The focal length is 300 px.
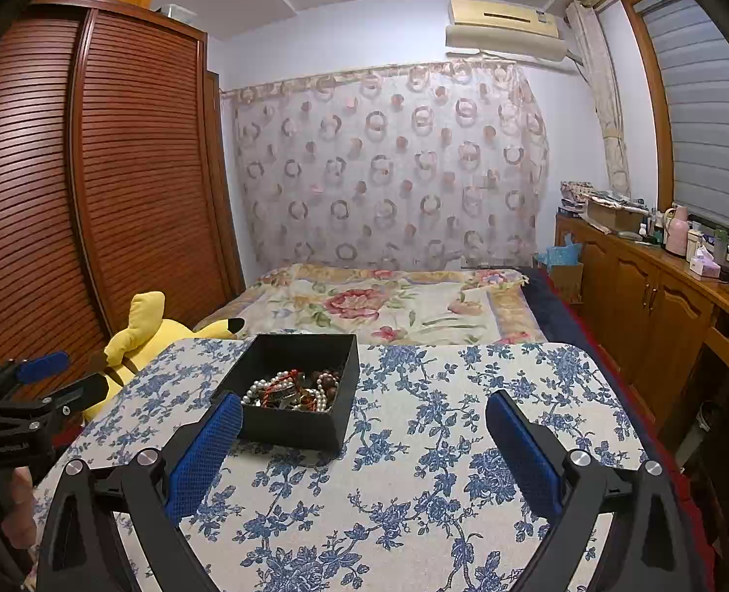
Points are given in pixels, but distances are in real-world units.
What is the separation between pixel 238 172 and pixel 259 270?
83.5cm

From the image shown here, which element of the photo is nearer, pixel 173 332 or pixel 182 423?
pixel 182 423

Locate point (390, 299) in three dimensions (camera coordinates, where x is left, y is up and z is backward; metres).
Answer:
(-0.107, -0.013, -1.256)

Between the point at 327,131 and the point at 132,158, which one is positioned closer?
the point at 132,158

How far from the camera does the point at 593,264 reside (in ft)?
4.56

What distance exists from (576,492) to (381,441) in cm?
24.3

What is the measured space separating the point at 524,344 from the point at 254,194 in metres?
2.26

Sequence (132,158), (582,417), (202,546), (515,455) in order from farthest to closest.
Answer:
1. (132,158)
2. (582,417)
3. (202,546)
4. (515,455)

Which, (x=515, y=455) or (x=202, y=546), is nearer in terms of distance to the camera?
(x=515, y=455)

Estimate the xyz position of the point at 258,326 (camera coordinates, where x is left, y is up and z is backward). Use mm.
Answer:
(384, -109, -1045)

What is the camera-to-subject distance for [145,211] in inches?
33.97

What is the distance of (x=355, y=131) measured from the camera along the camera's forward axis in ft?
6.23

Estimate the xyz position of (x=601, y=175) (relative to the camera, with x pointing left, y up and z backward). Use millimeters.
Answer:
(-1736, 914, -1586)

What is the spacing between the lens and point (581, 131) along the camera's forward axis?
1.54 meters

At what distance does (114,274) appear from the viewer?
73.2 centimetres

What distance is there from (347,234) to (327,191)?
352 millimetres

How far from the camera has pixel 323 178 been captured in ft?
6.75

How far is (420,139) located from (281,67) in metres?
1.22

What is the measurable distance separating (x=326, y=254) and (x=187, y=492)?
2.26m

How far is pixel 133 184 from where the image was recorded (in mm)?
780

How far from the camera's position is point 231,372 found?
299 millimetres

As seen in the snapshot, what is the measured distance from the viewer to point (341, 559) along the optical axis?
157 mm

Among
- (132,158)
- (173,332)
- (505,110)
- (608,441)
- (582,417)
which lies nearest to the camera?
(608,441)
